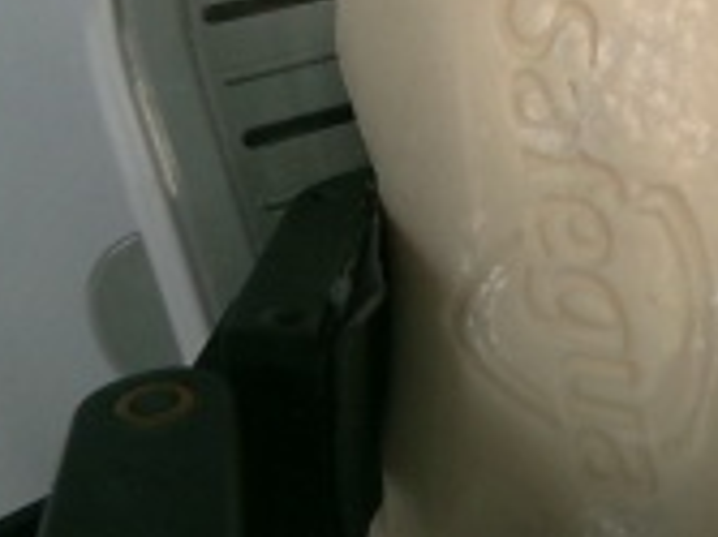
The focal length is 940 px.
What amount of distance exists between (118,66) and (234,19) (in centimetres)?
1.4

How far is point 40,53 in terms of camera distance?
0.520 ft

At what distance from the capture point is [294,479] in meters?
0.074

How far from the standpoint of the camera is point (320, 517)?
7.5cm

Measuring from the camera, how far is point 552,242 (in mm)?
74

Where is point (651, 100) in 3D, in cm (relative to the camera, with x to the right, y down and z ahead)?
(2.3, -1.3, 7.1)

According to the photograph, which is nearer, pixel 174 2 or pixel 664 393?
pixel 664 393

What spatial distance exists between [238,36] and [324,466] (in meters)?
0.056

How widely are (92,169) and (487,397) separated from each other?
10.1cm

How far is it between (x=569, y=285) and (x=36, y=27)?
0.116m

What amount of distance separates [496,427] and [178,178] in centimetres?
4.6

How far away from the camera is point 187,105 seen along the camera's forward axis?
0.104 metres

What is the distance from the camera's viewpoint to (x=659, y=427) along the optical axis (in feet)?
0.241

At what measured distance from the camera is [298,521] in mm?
75

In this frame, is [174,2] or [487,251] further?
[174,2]

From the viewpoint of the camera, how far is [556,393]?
0.246 feet

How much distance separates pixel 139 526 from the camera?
0.058 metres

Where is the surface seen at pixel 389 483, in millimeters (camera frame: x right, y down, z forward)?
(3, 19, 86)

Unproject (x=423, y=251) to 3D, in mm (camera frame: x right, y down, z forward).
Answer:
(6, -2, 81)
